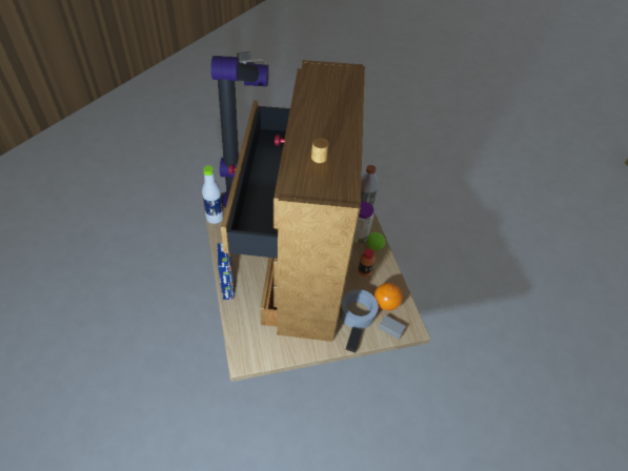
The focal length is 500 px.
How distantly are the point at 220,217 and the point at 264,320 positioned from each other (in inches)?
17.40

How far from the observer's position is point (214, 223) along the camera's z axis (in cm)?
171.1

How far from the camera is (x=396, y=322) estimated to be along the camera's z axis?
149.4cm

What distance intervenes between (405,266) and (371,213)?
1.297 metres

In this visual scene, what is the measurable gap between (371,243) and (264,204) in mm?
477

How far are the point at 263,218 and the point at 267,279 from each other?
9.64 inches

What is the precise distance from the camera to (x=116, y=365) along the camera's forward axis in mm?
2349

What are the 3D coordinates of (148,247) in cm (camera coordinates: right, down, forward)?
(-93.8, 6.9, 279.2)

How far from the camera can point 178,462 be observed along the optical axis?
2107mm

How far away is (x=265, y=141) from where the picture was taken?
57.47 inches

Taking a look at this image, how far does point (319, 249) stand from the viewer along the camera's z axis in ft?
3.705

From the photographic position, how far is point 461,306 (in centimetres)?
269.0

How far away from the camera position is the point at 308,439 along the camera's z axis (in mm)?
2208

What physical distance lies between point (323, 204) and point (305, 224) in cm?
7.4

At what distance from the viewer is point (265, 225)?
1261 millimetres

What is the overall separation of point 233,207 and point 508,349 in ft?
6.189

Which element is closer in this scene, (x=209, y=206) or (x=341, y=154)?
(x=341, y=154)

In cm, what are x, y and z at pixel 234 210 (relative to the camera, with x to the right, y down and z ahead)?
(-19.0, -5.9, 118.2)

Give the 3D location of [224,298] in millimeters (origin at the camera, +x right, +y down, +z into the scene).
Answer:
(-273, 191, 1517)
